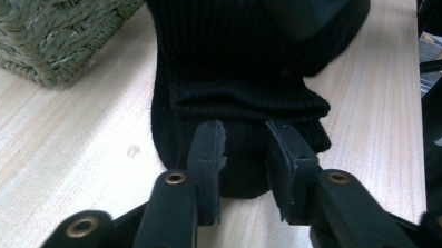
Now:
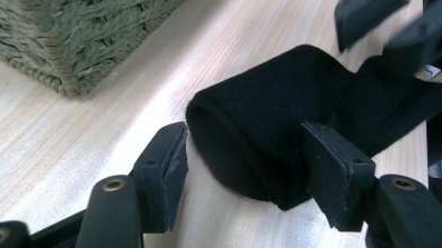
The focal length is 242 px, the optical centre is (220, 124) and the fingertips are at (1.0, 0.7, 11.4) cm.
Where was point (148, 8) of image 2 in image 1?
out of view
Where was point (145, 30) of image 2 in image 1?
[119, 17]
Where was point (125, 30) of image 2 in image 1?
[96, 16]
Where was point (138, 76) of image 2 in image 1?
[115, 61]
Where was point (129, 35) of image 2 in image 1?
[102, 21]
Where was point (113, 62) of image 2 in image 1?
[87, 50]
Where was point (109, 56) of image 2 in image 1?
[82, 43]
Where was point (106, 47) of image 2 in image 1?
[77, 34]
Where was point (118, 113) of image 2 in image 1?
[97, 99]
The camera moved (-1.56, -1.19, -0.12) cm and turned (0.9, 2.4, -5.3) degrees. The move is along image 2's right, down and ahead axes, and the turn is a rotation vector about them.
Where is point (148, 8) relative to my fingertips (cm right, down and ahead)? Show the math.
In image 1: out of view, so can't triangulate
Estimated depth ~ 13.6 cm
Right of the camera = (x - centre x) * depth / focal length = (148 - 220) * 13.6 / 242 = -4.0 cm
Down from the camera = (y - centre y) * depth / focal length = (8 - 124) * 13.6 / 242 = -6.5 cm
Offset = (right, down, depth) - fingertips = (-4.0, -6.5, 13.6) - (1.0, 0.7, 11.4) = (-5.0, -7.2, 2.2) cm
Would the fingertips close on that exact spot? no
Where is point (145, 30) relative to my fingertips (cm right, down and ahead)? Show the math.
In image 1: (119, 17)
Lens distortion: small
With the camera's turn undone = (119, 17) rotated by (-0.9, -2.4, 5.3) degrees = (118, 10)
Shift in x = 118 - 145 = -27 px
Pixels from centre = 118 - 220 = -102 px
Depth = (focal length * move right - pixels from centre * move ahead) / shift = (242 * (-1.56) - (-102) * (-0.12)) / (-27) = (-377.52 - 12.24) / (-27) = -389.76 / (-27) = 14.4 cm
Right of the camera = (x - centre x) * depth / focal length = (145 - 220) * 14.4 / 242 = -4.5 cm
Down from the camera = (y - centre y) * depth / focal length = (30 - 124) * 14.4 / 242 = -5.6 cm
Offset = (right, down, depth) - fingertips = (-4.5, -5.6, 14.4) - (1.0, 0.7, 11.4) = (-5.5, -6.3, 3.0) cm
Would the fingertips close on that exact spot? no
